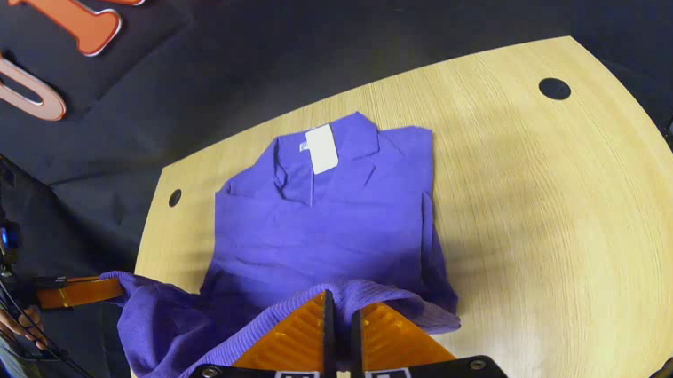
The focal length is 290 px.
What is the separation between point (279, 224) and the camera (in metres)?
0.430

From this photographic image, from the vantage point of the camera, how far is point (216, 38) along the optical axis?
334 mm

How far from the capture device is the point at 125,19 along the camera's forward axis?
0.787 ft

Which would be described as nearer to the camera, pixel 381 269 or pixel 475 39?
pixel 381 269

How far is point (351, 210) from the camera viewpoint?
39.1 cm

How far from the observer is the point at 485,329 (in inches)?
9.54

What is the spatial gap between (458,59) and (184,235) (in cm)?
68.9

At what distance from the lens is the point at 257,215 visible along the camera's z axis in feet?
1.505

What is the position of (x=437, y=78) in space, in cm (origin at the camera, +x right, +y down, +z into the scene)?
(18.0, -22.1, 44.6)

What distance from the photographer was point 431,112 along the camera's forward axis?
0.419 meters

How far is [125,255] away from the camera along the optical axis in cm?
105.1

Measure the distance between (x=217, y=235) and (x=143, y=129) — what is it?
0.344 metres

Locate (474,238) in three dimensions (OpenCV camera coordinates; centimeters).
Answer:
(16.2, 6.7, 30.2)

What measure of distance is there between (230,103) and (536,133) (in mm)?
539

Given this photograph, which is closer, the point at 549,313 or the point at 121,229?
the point at 549,313

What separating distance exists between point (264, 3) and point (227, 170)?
39.9 cm

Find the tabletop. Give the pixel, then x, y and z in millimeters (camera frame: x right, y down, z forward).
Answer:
(560, 223), at (264, 49, 255)

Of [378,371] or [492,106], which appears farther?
[492,106]
